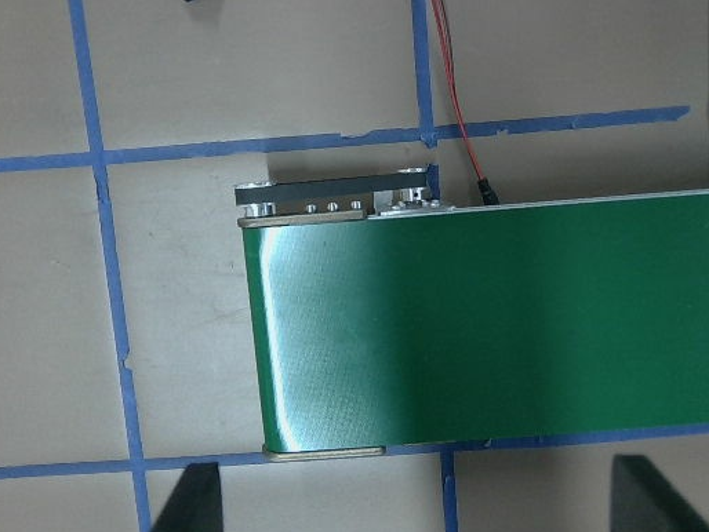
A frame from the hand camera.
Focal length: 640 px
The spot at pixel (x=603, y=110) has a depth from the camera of 0.447 m.
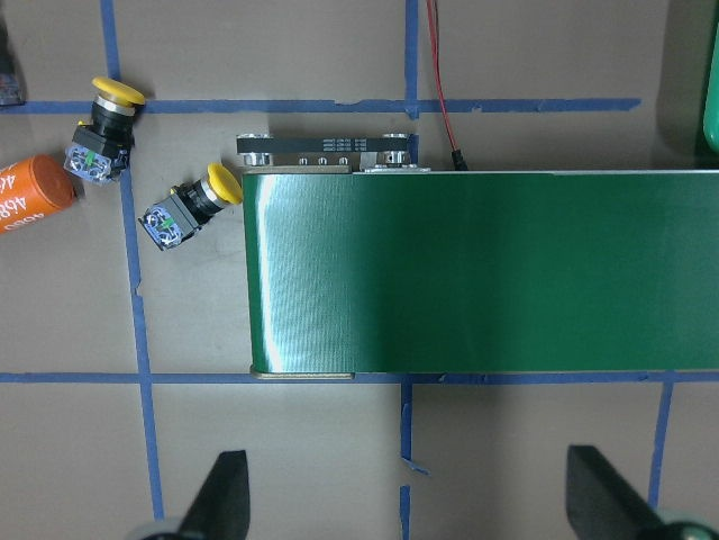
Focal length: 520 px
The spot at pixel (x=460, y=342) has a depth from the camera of 0.390 m.
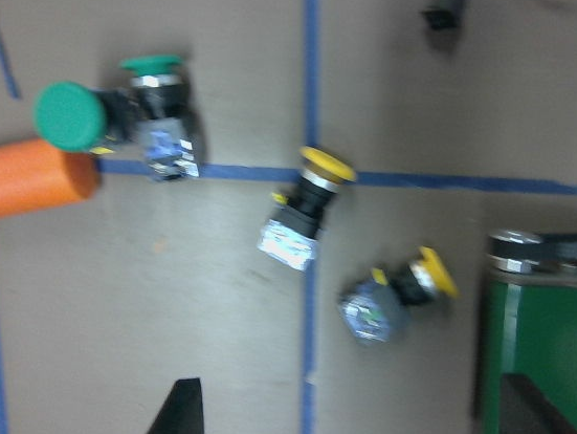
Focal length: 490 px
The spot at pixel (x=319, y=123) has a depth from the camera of 0.342 m.
